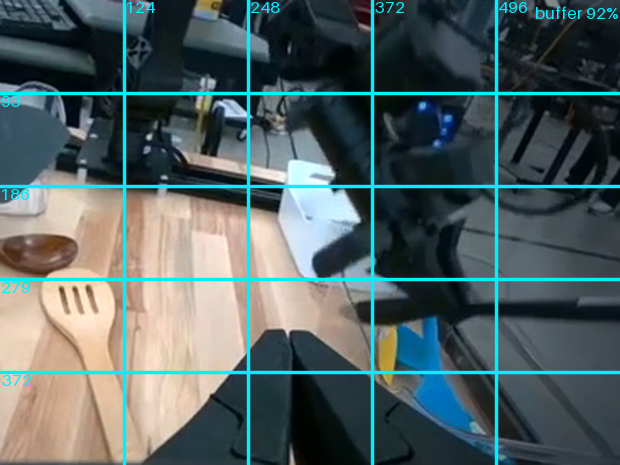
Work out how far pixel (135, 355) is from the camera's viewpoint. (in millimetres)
~437 mm.
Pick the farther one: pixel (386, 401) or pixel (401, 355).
Pixel (401, 355).
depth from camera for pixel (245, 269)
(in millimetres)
~623 mm.
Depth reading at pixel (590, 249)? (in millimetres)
~4029 mm.
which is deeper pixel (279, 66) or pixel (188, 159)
Pixel (188, 159).
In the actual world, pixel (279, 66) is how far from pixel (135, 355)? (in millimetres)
~265 mm.
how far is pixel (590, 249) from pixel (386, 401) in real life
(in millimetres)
~4382 mm.
